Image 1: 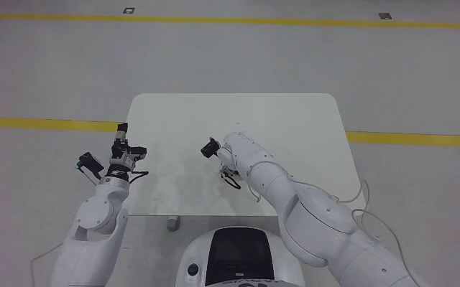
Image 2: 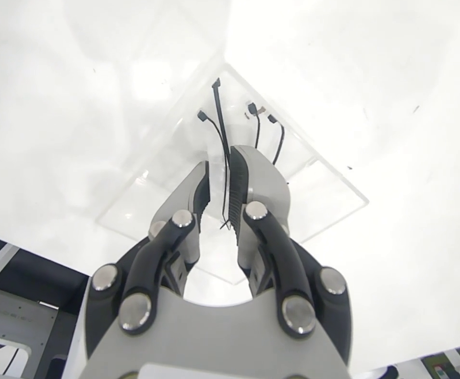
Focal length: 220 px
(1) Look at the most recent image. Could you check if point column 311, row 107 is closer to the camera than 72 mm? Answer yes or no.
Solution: No.
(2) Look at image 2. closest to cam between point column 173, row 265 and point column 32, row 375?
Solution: Point column 173, row 265.
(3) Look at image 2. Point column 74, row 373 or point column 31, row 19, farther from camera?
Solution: Point column 74, row 373.
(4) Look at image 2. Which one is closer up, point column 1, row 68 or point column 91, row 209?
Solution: Point column 1, row 68.
